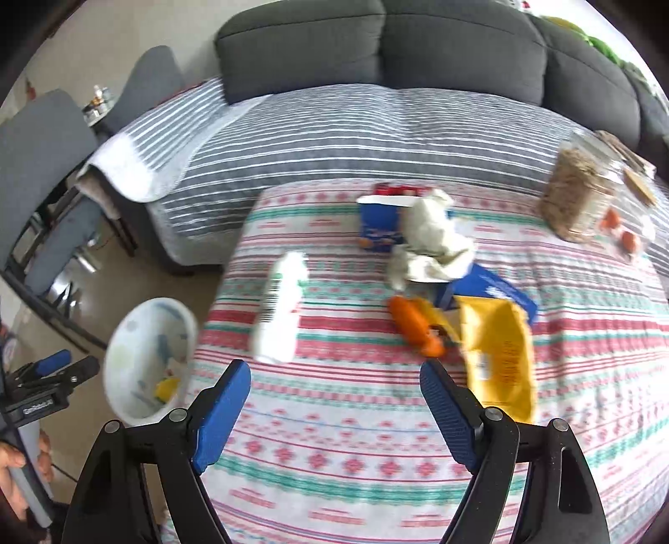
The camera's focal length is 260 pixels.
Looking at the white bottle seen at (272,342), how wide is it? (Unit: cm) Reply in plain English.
For the white bottle seen at (272,342), the width is 3.5 centimetres.

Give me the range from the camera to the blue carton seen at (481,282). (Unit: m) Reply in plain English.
Looking through the camera, the blue carton seen at (481,282) is about 0.219 metres away.

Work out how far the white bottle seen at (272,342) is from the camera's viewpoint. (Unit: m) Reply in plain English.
From where the picture was taken, the white bottle seen at (272,342) is about 0.206 metres away.

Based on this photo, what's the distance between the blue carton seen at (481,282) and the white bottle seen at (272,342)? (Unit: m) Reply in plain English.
The blue carton seen at (481,282) and the white bottle seen at (272,342) are 0.199 metres apart.

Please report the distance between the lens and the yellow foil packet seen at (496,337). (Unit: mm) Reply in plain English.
The camera sees the yellow foil packet seen at (496,337) at a depth of 184 millimetres.

